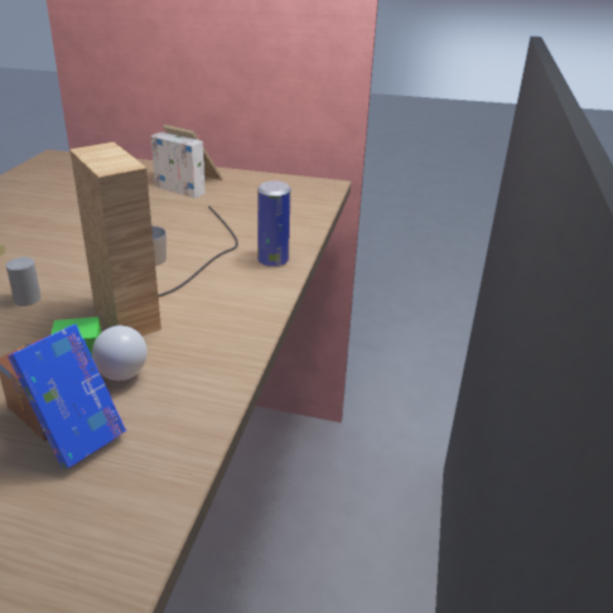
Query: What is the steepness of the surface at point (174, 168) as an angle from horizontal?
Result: about 90°
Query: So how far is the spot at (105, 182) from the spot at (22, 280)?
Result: about 263 mm
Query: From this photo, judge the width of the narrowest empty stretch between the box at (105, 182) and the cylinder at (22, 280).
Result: about 84 mm
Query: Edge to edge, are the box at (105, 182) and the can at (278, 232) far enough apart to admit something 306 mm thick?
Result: nope
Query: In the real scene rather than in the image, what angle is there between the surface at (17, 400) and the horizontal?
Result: about 90°
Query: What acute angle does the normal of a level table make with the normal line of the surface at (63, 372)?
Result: about 56°
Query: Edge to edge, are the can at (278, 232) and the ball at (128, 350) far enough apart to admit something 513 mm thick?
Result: nope
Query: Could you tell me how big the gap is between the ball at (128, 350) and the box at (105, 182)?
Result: about 36 mm
